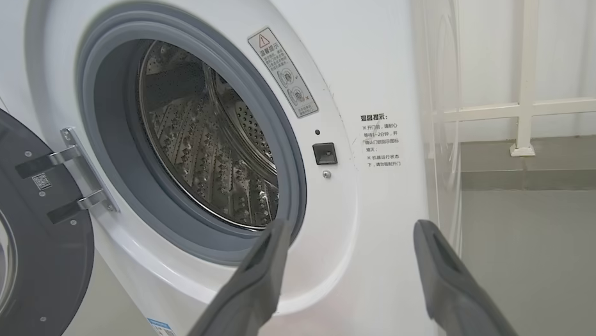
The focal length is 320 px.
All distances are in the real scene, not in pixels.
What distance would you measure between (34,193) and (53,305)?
16.2cm

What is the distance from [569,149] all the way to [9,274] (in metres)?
1.250

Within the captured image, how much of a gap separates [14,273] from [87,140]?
19.2 centimetres

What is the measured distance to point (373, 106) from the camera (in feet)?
0.765

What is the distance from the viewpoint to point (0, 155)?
41.6cm

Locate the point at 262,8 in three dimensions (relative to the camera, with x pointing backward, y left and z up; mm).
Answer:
(-255, 28, 126)

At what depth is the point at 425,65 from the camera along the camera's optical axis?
8.74 inches

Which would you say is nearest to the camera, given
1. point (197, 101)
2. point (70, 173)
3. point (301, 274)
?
point (301, 274)

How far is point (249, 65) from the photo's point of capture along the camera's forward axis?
29.0 cm

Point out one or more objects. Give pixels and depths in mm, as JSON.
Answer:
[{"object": "door", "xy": [3, 256], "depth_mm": 424}, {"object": "white railing", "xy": [528, 108], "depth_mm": 800}]

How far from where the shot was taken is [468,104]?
905 mm

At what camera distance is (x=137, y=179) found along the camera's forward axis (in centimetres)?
48.2

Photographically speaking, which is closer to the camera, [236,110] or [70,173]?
[70,173]

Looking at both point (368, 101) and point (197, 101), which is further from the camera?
point (197, 101)

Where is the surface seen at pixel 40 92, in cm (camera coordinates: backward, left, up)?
(-43.8, 32.9, 9.6)

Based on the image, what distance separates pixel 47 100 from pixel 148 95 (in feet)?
0.392

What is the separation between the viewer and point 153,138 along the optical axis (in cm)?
51.3

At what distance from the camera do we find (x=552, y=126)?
877mm
